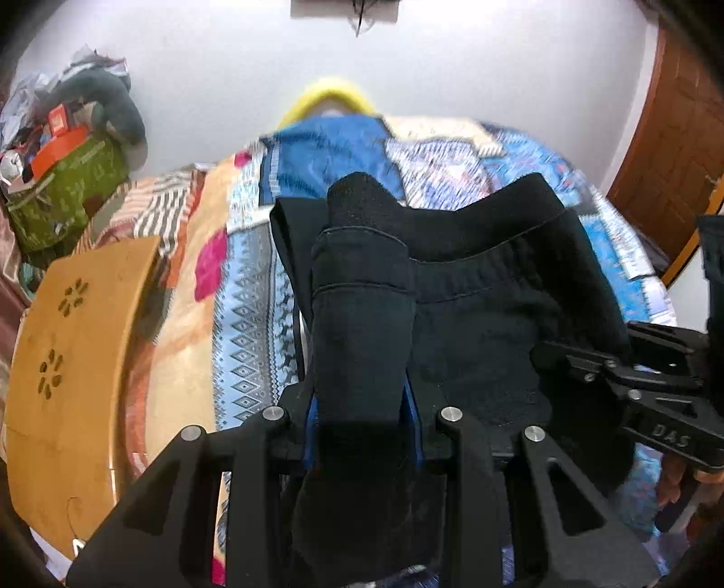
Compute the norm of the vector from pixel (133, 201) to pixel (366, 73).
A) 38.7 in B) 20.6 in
A)
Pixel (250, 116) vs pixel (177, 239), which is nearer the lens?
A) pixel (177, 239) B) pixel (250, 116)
A)
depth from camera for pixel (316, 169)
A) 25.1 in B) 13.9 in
B)
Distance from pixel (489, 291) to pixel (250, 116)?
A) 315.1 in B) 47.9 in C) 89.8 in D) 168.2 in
B)
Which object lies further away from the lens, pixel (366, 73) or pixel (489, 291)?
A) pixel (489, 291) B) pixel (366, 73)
B)
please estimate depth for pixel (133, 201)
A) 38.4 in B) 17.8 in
B)
